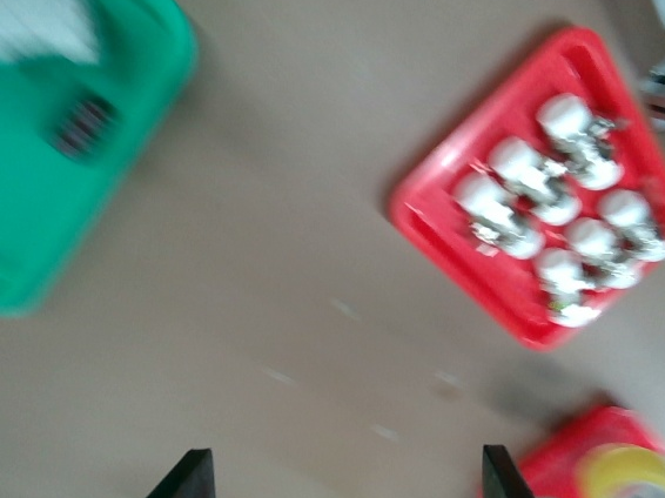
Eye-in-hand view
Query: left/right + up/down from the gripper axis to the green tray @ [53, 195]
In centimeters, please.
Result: You'd move 28.3 cm left and 11.9 cm up.
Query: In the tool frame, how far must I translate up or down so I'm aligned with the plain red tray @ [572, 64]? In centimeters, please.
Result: It's 25.2 cm up.
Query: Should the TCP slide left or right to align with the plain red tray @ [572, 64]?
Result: Right, I think.
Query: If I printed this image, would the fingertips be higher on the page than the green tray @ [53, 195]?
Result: No.
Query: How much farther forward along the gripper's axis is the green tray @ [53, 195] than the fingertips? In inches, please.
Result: 9.9 in from the fingertips.
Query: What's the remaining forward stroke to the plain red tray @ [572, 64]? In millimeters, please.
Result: That'd be 302 mm.
